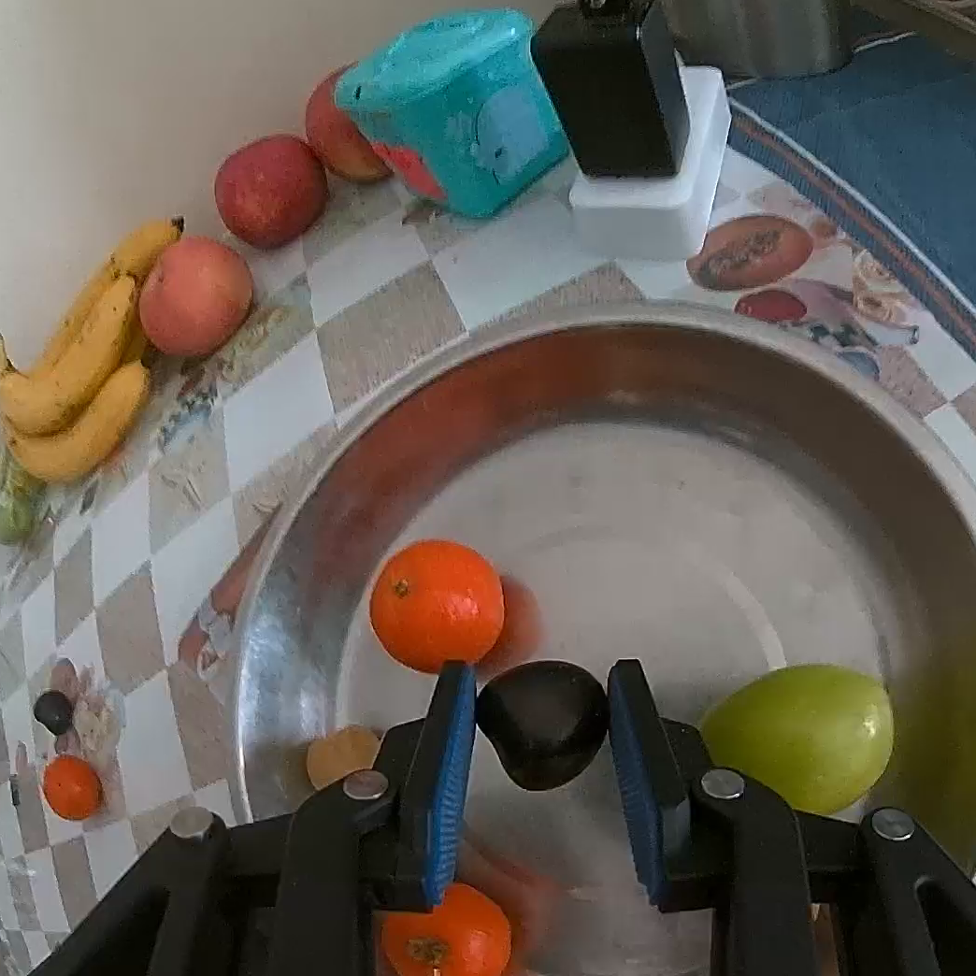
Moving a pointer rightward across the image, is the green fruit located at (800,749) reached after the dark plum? Yes.
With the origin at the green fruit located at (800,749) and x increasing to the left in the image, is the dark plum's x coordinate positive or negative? Positive.
